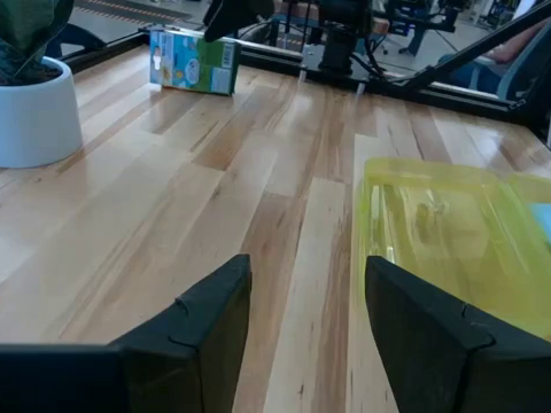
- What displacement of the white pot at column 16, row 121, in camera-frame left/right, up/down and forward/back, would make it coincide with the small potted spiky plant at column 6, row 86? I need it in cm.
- Left: 0.2 cm, up: 2.5 cm and back: 0.9 cm
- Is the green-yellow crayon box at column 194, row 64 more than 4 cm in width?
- Yes
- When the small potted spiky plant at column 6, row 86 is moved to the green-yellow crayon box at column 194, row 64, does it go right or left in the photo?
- Right
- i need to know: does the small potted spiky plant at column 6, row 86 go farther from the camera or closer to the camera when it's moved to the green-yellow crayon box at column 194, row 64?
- Farther
